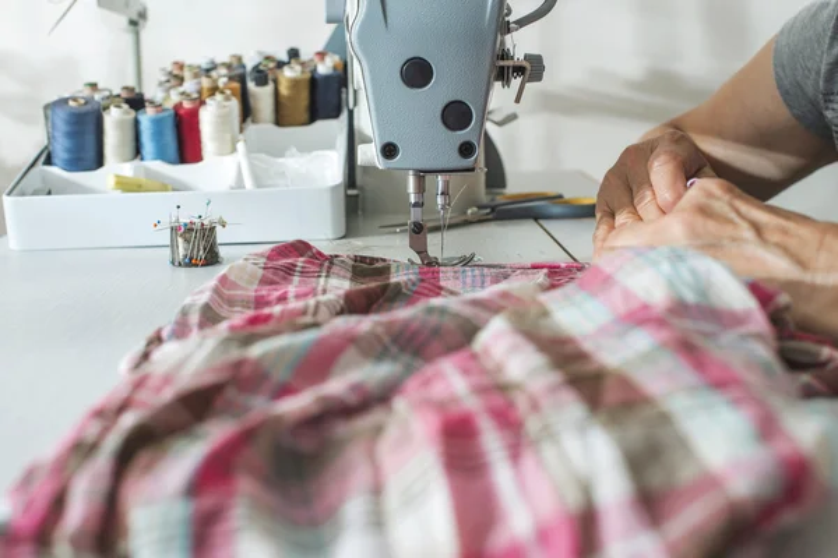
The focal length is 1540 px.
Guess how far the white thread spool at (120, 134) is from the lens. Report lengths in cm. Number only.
118.2
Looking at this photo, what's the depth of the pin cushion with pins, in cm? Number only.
102.4
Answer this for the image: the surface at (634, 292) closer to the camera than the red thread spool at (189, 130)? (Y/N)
Y.
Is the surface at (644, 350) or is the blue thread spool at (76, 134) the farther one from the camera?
blue thread spool at (76, 134)
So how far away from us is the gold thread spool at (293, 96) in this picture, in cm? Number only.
131.7
